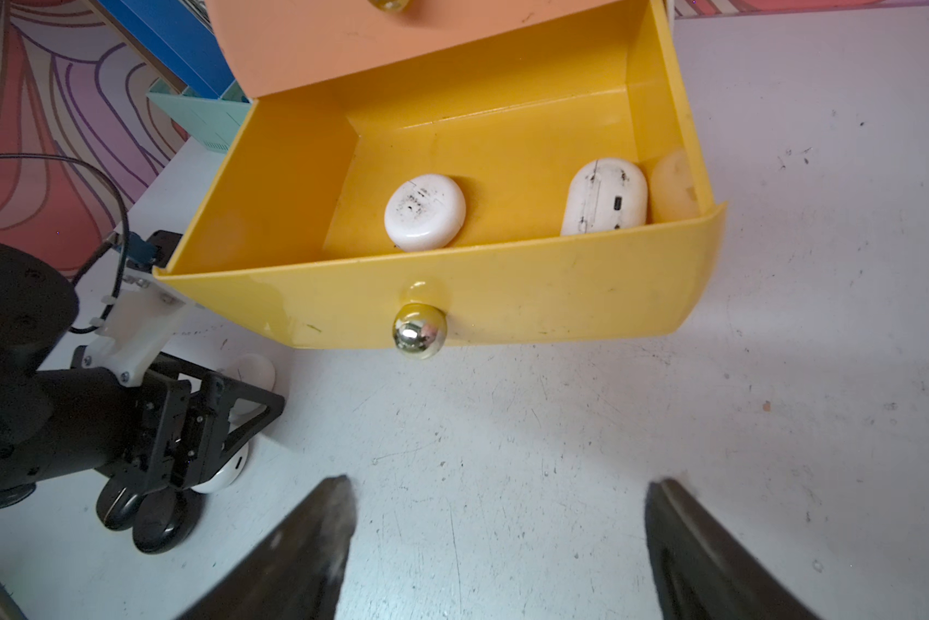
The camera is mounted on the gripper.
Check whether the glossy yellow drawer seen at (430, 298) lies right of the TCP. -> No.
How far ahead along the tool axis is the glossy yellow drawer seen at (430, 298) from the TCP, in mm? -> 71
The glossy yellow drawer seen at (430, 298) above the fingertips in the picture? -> Yes.
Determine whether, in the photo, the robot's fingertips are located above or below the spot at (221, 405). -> Below.
